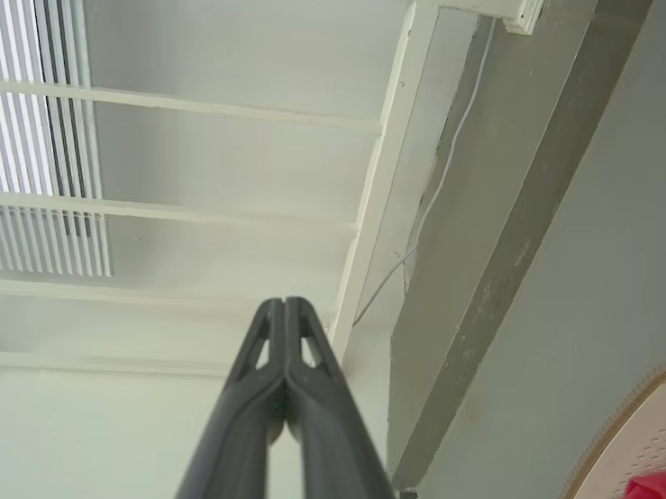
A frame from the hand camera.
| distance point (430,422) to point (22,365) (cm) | 93.5 |
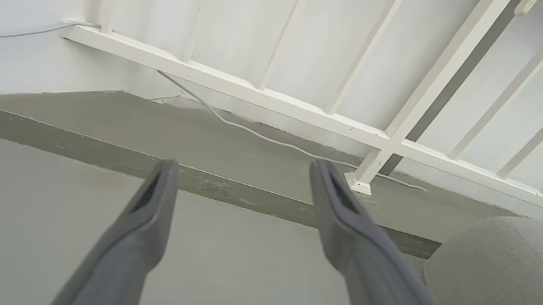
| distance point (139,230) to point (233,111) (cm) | 101.5 |
